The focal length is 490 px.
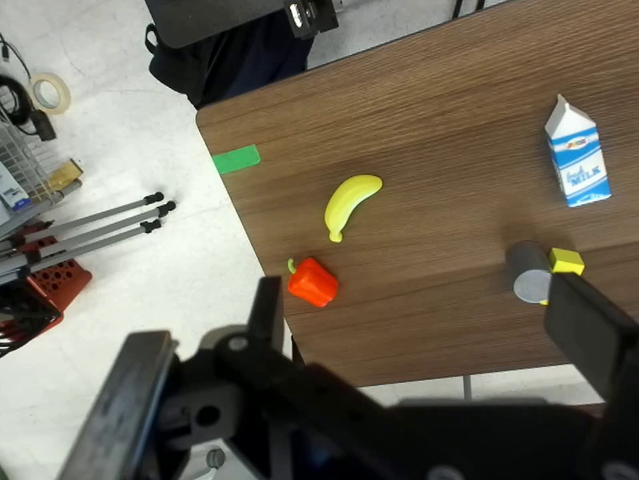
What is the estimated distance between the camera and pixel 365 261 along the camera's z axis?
62.7 centimetres

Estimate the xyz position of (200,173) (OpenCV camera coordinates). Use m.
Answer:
(-0.349, -0.197, 1.450)

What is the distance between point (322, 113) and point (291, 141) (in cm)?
5.2

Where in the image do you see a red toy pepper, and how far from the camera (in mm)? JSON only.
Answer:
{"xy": [312, 282], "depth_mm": 609}

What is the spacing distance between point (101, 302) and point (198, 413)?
6.063ft

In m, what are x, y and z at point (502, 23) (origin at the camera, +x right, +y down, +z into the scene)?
(0.175, -0.207, 0.465)

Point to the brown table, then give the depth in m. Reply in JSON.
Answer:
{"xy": [436, 159], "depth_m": 0.544}

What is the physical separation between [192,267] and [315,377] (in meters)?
1.588

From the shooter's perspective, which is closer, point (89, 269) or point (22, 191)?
point (22, 191)

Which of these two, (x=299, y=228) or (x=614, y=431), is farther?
(x=299, y=228)

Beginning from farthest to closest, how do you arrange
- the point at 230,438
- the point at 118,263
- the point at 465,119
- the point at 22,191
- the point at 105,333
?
the point at 105,333, the point at 118,263, the point at 22,191, the point at 465,119, the point at 230,438

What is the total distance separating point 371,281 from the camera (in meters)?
0.639

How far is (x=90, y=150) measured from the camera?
58.70 inches

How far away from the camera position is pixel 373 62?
0.508 metres

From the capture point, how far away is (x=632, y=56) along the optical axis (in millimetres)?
454

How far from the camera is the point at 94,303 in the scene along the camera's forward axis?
1.793 meters

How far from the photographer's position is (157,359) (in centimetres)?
10.8

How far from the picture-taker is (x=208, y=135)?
588 mm

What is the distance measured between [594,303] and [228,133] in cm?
50.4

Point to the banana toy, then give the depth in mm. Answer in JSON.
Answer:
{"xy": [347, 204], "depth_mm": 565}
